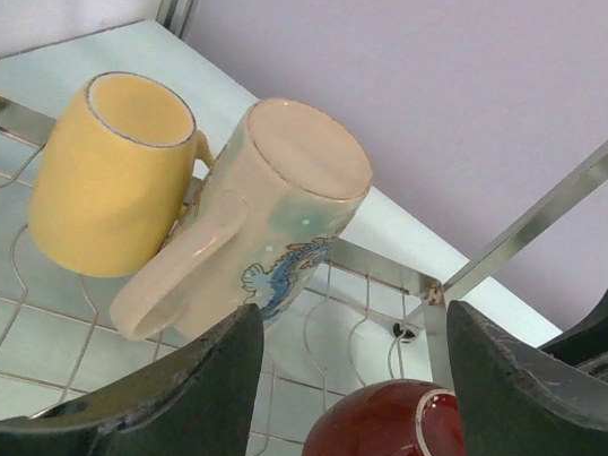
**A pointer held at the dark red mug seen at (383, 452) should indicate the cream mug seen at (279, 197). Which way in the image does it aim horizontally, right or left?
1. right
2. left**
2

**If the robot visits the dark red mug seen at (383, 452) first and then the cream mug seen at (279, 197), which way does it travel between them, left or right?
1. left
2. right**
1

